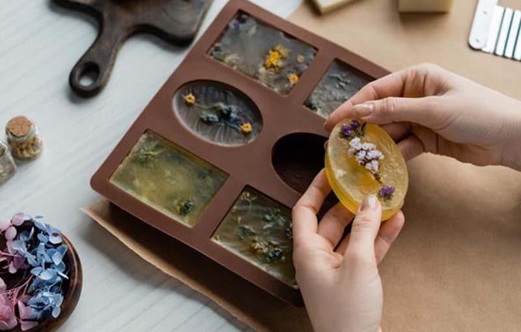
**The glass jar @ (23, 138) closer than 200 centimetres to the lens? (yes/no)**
Yes

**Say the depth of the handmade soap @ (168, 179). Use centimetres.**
90.1 centimetres

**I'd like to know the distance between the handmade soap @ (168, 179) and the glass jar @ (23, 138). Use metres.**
0.117 metres

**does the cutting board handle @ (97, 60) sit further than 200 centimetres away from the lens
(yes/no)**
No

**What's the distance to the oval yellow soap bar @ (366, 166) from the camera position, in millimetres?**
860 millimetres

